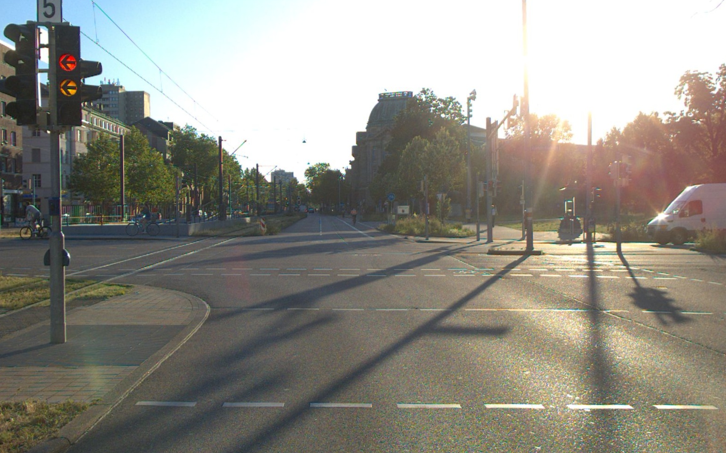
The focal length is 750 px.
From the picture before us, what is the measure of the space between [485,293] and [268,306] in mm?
4443

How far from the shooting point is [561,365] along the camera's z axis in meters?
7.65

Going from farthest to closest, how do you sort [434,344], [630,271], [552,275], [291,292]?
1. [630,271]
2. [552,275]
3. [291,292]
4. [434,344]

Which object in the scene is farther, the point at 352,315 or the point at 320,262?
the point at 320,262

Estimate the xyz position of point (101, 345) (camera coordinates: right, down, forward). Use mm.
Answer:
(-2991, 1290, 8528)

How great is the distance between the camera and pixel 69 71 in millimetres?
8273

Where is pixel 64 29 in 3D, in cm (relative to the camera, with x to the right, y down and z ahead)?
(-332, -209, 824)

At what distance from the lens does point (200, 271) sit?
19.2m

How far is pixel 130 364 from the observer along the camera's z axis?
740 centimetres

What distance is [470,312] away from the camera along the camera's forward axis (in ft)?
38.3

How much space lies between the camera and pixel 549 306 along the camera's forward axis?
41.1 ft

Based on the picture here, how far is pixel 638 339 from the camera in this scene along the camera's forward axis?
30.5 ft

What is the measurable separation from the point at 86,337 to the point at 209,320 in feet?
6.26

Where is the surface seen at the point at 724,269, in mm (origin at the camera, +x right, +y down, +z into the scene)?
(9671, 1107, 20339)

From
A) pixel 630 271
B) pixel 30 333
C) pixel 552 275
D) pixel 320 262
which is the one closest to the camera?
pixel 30 333

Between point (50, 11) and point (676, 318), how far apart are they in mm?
9361

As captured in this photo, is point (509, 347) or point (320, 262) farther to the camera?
point (320, 262)

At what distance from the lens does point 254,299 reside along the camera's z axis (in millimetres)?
12965

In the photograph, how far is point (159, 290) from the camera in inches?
572

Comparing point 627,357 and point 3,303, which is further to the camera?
point 3,303

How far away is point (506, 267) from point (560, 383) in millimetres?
13759

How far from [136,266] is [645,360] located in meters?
16.2

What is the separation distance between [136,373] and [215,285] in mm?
8449
